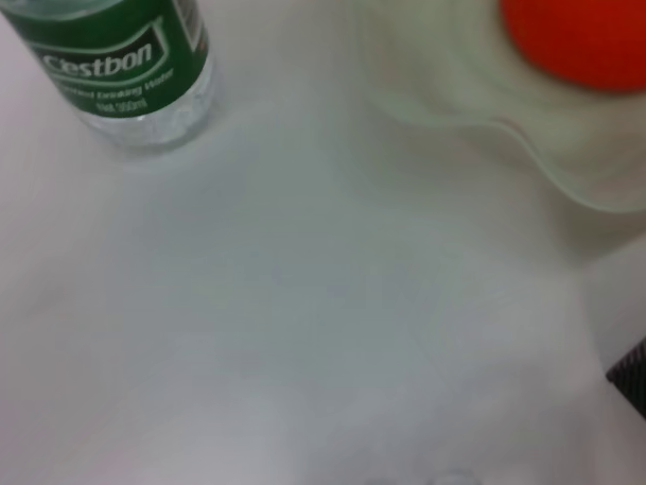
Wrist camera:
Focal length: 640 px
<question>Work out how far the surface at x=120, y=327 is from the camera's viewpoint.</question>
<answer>The camera is 23 cm from the surface at x=120, y=327.</answer>
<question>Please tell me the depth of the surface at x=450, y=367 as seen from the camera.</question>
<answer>Around 23 cm.</answer>
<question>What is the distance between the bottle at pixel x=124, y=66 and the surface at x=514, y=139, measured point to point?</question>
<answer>Around 15 cm.</answer>
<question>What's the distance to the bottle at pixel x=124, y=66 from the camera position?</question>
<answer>Looks like 21 cm.</answer>
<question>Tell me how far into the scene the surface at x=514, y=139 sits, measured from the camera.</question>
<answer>It's roughly 25 cm from the lens.</answer>
